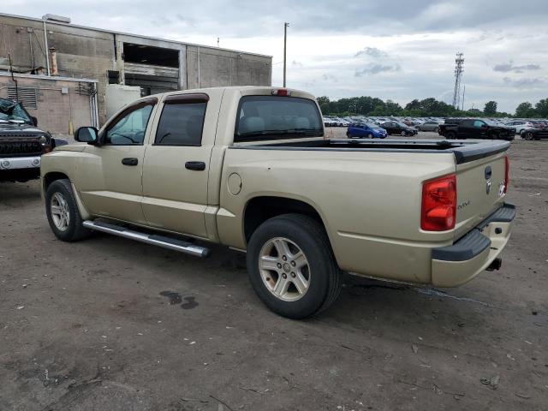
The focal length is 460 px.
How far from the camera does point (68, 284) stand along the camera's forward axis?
14.5 feet

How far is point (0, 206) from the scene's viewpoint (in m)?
8.21

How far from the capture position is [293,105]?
4770mm

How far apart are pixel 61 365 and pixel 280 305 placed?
1.62 metres

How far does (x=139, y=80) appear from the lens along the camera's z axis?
4600cm

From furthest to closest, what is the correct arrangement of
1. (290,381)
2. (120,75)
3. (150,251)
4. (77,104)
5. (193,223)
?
(120,75) > (77,104) > (150,251) > (193,223) > (290,381)

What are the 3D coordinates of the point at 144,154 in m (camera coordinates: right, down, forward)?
(-1.30, -0.51, 4.56)

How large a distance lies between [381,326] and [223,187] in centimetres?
171

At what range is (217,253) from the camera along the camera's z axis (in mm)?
5484

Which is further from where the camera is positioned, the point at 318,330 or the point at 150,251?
the point at 150,251

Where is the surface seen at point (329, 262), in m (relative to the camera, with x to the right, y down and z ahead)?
(0.41, 0.42, 3.35)

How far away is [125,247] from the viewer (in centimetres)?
571

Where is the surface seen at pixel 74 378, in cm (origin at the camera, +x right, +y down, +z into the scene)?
(-124, 107, 282)

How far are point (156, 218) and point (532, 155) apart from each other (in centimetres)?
2016

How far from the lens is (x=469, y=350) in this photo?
10.6ft

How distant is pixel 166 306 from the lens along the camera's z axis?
3.95 metres

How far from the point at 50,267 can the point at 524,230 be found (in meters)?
6.22

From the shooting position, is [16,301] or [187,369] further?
[16,301]

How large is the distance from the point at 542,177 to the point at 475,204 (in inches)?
427

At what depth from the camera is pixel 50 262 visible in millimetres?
5074

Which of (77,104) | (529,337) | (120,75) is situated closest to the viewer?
(529,337)

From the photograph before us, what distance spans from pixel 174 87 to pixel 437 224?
45605mm
